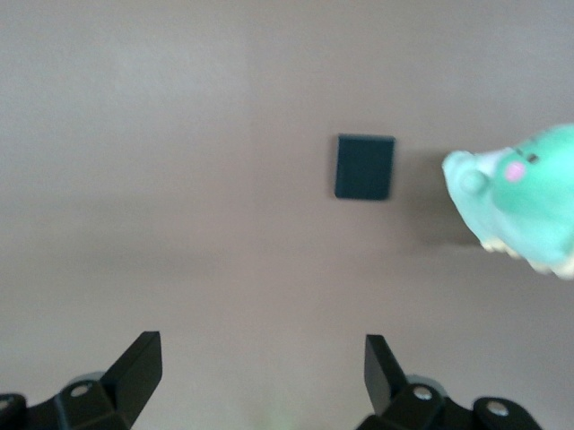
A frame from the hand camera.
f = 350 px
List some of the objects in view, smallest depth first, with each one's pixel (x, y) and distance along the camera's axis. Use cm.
- teal plush toy: [517, 201], 30.3 cm
- dark teal block: [364, 162], 45.6 cm

